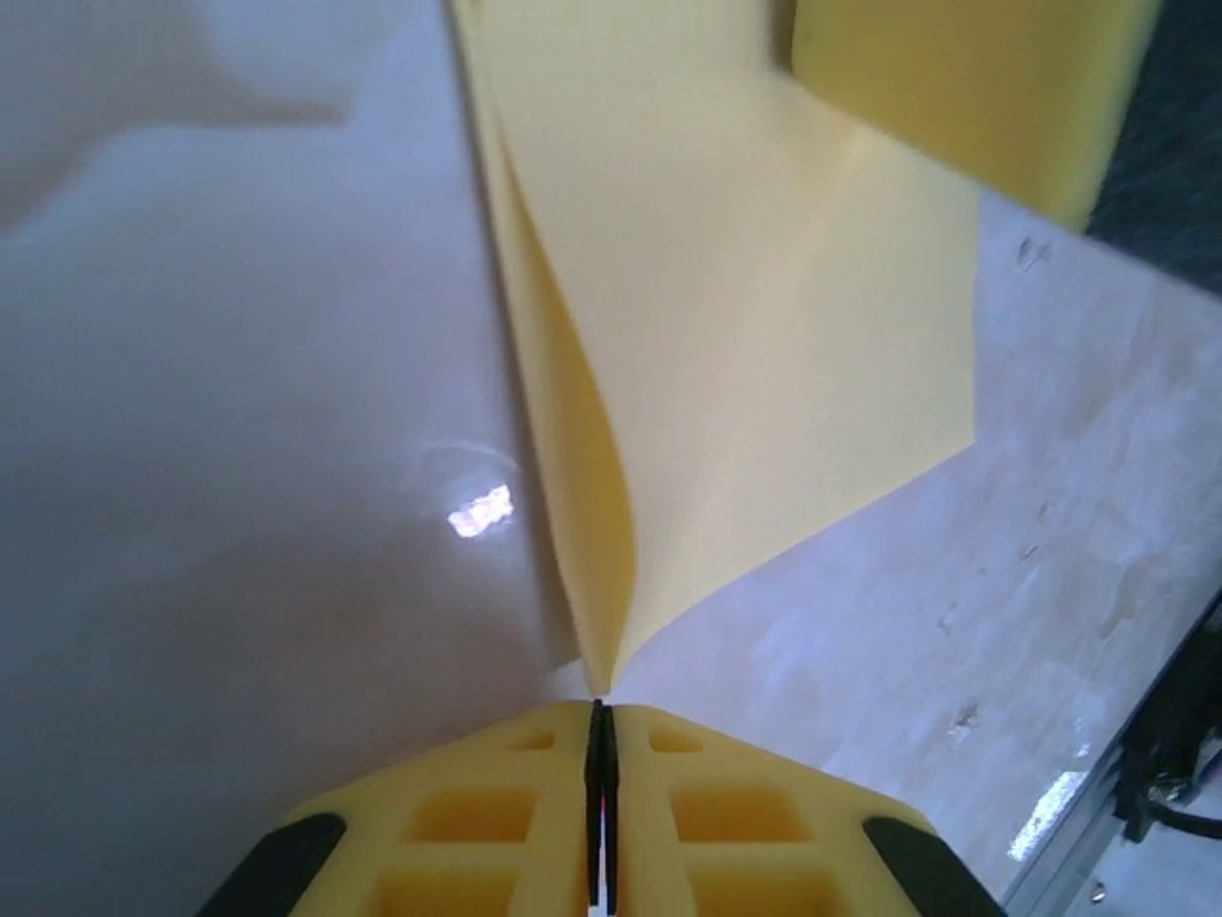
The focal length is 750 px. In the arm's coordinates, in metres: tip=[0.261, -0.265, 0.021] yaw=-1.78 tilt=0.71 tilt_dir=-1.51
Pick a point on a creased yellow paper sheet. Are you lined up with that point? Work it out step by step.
Creased yellow paper sheet: at (736, 272)
Spot straight below the gripper: (569, 713)
Gap right in the picture ≈ 0.027 m
Gap up in the picture ≈ 0.056 m
Picture right, in the arm's axes = (cos(yaw), sin(yaw)) = (cos(-1.78), sin(-1.78)) = (-0.208, -0.978)
Picture up, in the arm's axes = (-sin(yaw), cos(yaw)) = (0.978, -0.208)
Move = gap right * picture right + gap up * picture up = 0.027 * (-0.208, -0.978) + 0.056 * (0.978, -0.208) = (0.049, -0.038) m
Goal = tip + move = (0.261, -0.265) + (0.049, -0.038) = (0.310, -0.303) m
Length of the move = sqrt(0.049^2 + (-0.038)^2) = 0.062 m
Lined up (within 0.02 m)? 0.062 >= 0.02, so no
